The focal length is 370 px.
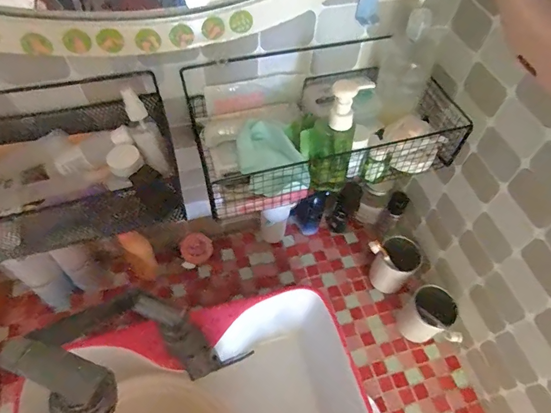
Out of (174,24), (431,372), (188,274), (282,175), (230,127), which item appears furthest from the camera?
(188,274)

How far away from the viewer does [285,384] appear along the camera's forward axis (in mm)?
567

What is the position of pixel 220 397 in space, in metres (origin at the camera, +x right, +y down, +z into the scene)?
(-0.081, 0.285, 0.557)

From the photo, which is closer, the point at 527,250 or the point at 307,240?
the point at 527,250

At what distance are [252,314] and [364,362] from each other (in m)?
0.244

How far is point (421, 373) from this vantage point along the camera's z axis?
0.670 metres

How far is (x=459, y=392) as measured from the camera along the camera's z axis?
2.173 feet

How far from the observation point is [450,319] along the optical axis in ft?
2.022

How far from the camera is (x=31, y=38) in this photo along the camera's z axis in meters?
0.379

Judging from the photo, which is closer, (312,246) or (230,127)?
(230,127)

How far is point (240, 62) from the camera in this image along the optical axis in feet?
1.597

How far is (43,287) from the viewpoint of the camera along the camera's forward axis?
63.9 cm

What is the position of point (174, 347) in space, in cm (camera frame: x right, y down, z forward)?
(-13.3, 18.5, 49.0)

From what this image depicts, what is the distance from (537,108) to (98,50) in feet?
1.649

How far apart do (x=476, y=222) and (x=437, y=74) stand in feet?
0.763

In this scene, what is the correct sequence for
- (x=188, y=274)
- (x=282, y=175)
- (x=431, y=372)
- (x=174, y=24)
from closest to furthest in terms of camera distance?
(x=174, y=24), (x=282, y=175), (x=431, y=372), (x=188, y=274)

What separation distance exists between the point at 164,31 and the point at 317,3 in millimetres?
180

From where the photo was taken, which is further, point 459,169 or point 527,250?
point 459,169

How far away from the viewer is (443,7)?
1.688 ft

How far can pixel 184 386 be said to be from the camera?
55.0 cm

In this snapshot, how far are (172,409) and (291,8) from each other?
558 mm

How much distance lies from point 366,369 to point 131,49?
0.624 metres

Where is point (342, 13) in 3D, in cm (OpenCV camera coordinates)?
(8.7, -24.9, 48.4)
